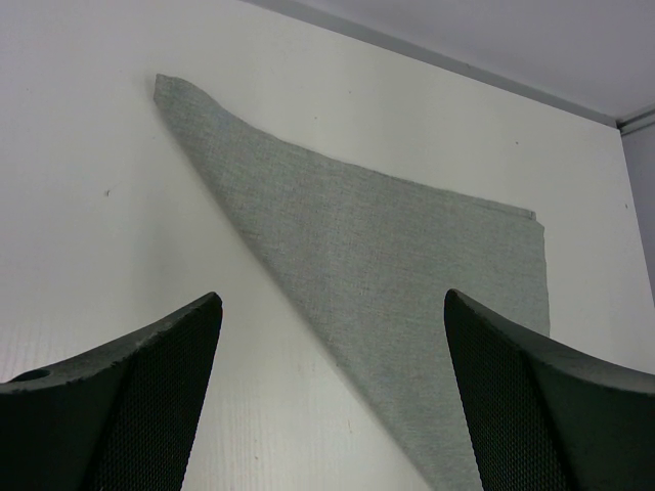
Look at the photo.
Q: How far is it, along the gripper's heading, from the fingertips to the napkin @ (389, 266)?
A: about 16.1cm
